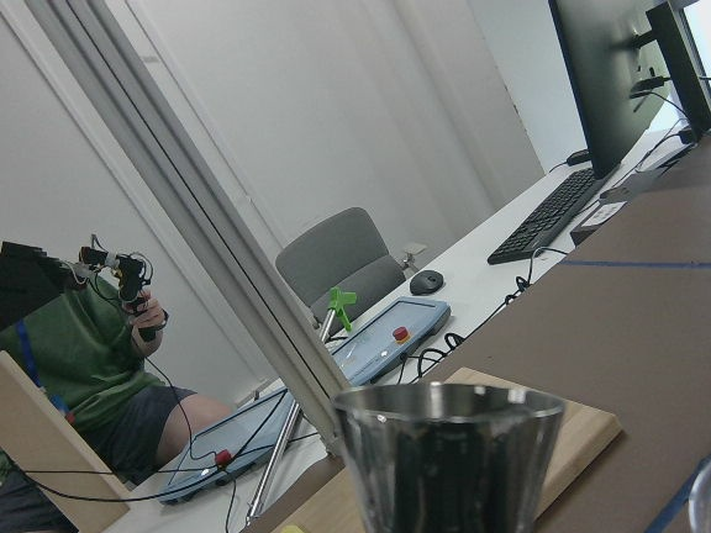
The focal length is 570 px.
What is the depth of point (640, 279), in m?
0.696
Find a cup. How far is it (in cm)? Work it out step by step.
Pixel: (448, 459)
Edges: (354, 487), (541, 487)
Size in pixels = 541 - 354 = 187 px
Real size ≈ 5.9 cm
Distance = focal length · real size / size in pixels = 570 · 5.9 / 187 = 18.0 cm
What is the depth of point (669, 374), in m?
0.520
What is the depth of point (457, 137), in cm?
265.2
